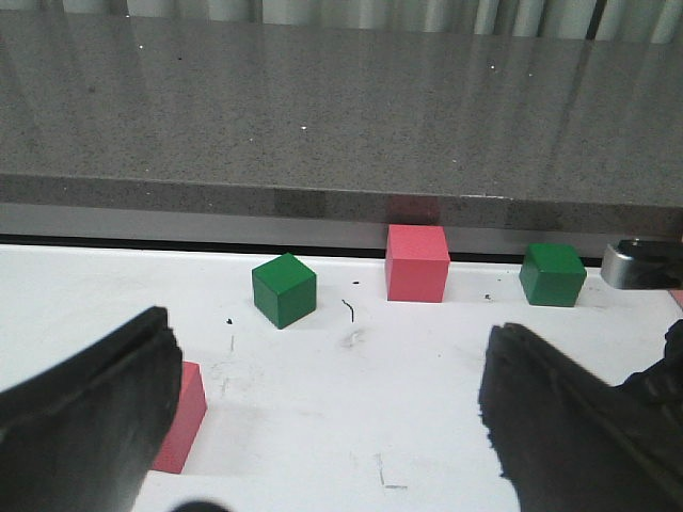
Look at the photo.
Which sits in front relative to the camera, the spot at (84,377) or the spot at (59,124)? spot at (84,377)
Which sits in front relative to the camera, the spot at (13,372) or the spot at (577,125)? spot at (13,372)
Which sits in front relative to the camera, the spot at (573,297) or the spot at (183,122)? spot at (573,297)
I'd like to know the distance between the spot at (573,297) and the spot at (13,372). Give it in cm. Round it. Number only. 55
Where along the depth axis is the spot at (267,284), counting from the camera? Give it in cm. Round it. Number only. 51
